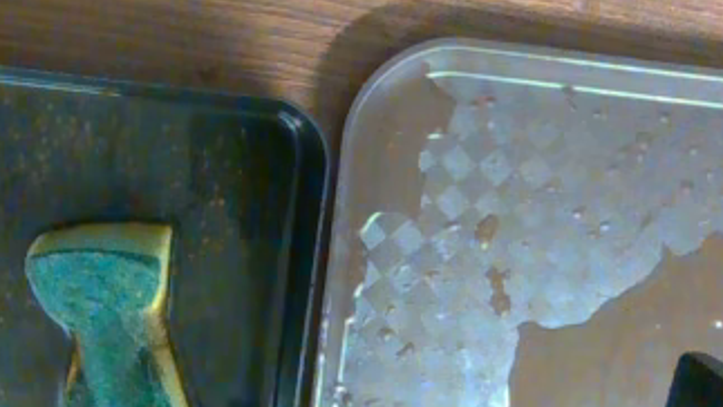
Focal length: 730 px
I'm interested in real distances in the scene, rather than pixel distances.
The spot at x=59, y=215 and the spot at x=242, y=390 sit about 111 mm from each other.
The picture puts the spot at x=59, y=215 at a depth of 305 mm.
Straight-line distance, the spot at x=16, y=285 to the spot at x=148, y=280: 66 mm.
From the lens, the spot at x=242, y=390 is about 328 mm away.
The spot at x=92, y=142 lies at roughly 301 mm from the camera.
